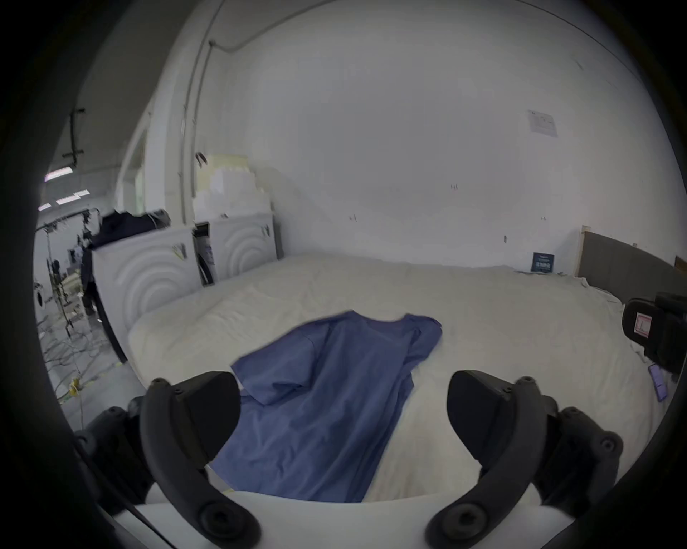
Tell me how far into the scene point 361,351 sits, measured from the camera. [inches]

roughly 17.1 in

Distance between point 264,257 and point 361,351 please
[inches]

roughly 45.5 in

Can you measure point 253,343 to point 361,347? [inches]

roughly 10.9 in

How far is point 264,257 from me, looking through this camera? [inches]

roughly 54.1 in

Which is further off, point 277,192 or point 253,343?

point 277,192

